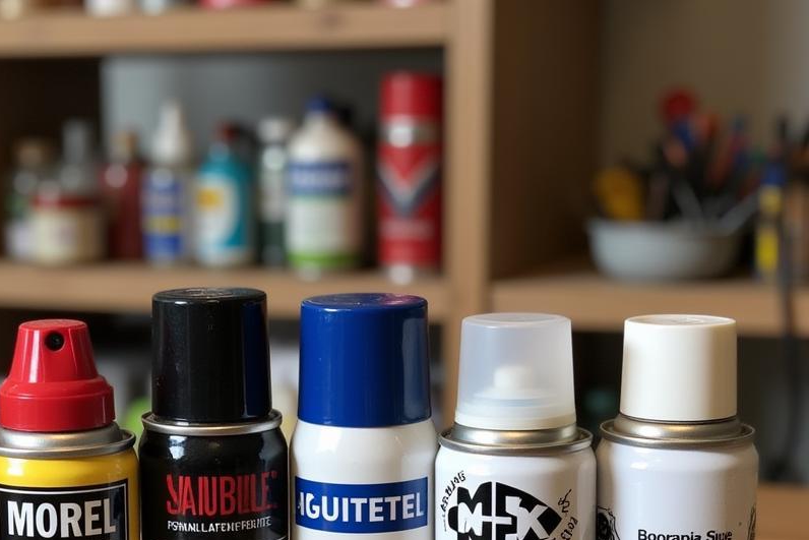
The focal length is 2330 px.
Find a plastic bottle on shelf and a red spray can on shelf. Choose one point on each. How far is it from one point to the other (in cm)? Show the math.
Plastic bottle on shelf: at (323, 195), depth ≈ 191.8 cm
Red spray can on shelf: at (411, 174), depth ≈ 188.7 cm
Difference in the image plane ≈ 7.1 cm
Depth difference = 191.8 - 188.7 = 3.1 cm
Distance = √(difference in the image plane² + depth difference²) = √(7.1² + 3.1²) = 7.7 cm
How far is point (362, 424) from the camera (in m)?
0.84
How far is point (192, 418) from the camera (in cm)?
83.7
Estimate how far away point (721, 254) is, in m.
1.84
